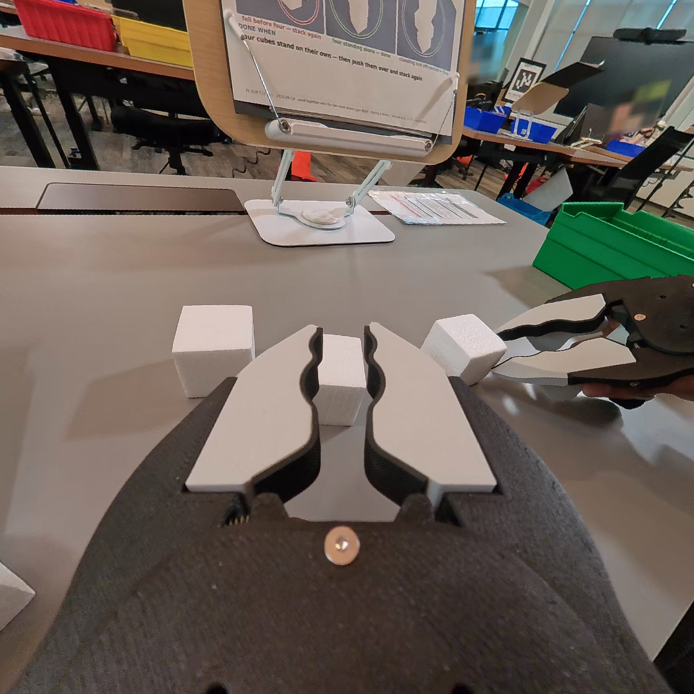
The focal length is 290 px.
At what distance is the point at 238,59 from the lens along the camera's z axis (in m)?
0.276

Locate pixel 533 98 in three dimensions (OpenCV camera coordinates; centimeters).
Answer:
(133.4, -177.3, 208.1)

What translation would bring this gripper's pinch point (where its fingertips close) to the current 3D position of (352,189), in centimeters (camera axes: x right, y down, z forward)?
(1.3, -34.8, 51.5)

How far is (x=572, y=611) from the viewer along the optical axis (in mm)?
43

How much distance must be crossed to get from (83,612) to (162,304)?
288mm

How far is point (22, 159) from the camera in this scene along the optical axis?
2.098 m

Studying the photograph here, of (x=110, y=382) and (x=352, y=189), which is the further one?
(x=352, y=189)

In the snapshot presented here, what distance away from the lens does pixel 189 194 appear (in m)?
0.483

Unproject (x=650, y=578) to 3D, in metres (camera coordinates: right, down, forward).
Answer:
(0.192, 0.146, 0.184)

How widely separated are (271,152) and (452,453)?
4.280 meters

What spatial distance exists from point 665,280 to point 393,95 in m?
0.335

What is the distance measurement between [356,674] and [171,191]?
1.984 ft

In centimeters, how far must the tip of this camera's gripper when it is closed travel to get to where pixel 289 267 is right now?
26.0

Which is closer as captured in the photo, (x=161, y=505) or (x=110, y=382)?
(x=161, y=505)

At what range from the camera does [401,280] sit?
1.318 ft

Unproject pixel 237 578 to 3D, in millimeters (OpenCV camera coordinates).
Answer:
(-17, 37, 46)

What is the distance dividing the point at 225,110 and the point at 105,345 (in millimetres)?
252

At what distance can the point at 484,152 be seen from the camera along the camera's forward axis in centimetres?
214.5

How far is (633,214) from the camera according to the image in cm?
53.3

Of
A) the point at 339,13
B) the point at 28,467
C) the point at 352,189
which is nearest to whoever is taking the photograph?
the point at 28,467

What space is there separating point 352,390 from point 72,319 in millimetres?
253

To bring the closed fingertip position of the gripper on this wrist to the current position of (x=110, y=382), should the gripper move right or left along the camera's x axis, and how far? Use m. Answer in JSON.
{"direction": "left", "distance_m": 0.173}

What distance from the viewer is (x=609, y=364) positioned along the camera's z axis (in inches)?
8.23

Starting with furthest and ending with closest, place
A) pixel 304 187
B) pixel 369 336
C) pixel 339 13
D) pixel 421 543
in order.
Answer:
pixel 304 187 → pixel 339 13 → pixel 369 336 → pixel 421 543

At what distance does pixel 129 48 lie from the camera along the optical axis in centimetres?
115.3

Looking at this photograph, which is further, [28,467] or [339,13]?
[339,13]

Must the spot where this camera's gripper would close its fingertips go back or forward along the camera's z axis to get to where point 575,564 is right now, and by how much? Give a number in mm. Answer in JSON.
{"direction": "back", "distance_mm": 93}
